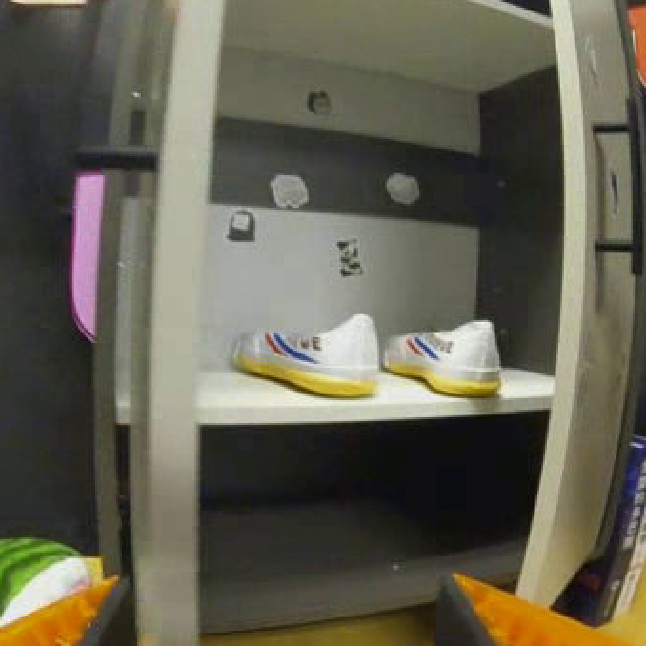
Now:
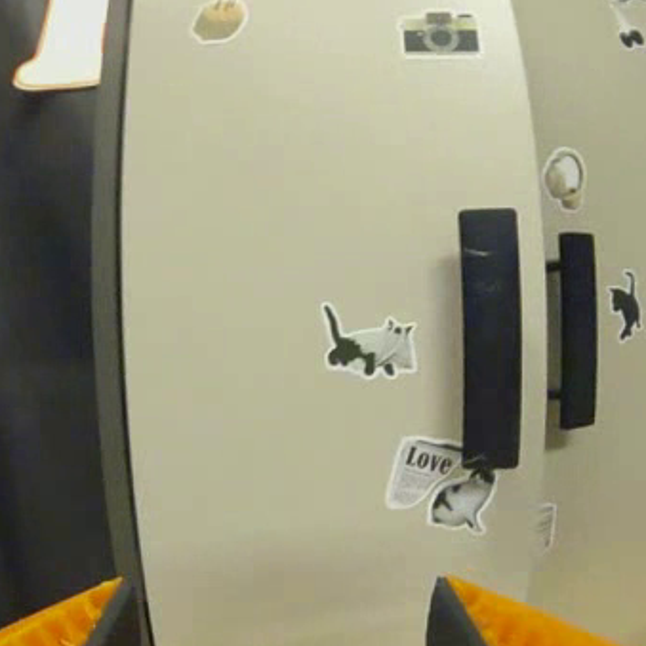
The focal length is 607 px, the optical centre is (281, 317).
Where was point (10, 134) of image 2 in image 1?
out of view
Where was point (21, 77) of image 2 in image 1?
out of view
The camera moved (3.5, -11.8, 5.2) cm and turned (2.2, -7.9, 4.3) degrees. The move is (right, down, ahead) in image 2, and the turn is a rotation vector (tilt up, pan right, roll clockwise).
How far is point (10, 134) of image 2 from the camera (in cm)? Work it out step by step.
In image 1: out of view, so can't triangulate
Estimated depth ≈ 82.2 cm
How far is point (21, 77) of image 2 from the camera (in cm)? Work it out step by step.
In image 1: out of view, so can't triangulate
Estimated depth ≈ 82.6 cm
